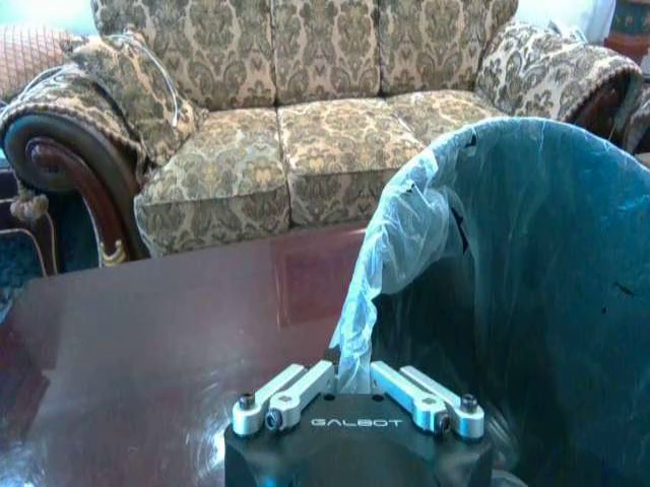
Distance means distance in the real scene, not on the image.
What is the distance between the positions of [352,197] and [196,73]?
855 millimetres

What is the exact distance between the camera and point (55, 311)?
658 mm

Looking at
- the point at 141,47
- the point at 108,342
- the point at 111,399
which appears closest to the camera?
the point at 111,399

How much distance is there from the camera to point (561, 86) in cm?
131.9

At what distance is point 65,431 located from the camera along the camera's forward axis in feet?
1.623

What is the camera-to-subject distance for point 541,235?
9.74 inches

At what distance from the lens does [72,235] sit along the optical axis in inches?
49.20

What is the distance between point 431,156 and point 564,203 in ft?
0.356

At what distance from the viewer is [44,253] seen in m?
1.233

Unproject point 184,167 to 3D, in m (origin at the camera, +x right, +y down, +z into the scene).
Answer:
(-0.507, -0.207, 1.156)

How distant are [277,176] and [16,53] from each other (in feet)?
3.519

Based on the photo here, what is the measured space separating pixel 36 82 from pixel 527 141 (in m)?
1.439

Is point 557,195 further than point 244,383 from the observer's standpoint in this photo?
No

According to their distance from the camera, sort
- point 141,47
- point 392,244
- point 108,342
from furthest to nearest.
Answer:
point 141,47, point 108,342, point 392,244

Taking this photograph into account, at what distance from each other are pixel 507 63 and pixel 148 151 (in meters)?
1.601

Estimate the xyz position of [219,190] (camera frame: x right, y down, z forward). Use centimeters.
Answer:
(-36.9, -14.3, 111.8)

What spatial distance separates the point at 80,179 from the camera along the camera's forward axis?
3.385 feet

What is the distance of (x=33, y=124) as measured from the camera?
0.956 meters

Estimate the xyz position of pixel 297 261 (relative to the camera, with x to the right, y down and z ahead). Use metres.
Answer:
(-0.072, 0.025, 0.748)

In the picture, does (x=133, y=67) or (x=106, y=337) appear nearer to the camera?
(x=106, y=337)

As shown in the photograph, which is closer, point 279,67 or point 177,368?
point 177,368

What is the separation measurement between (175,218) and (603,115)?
1.697 meters

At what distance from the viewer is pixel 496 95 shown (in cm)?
160.3
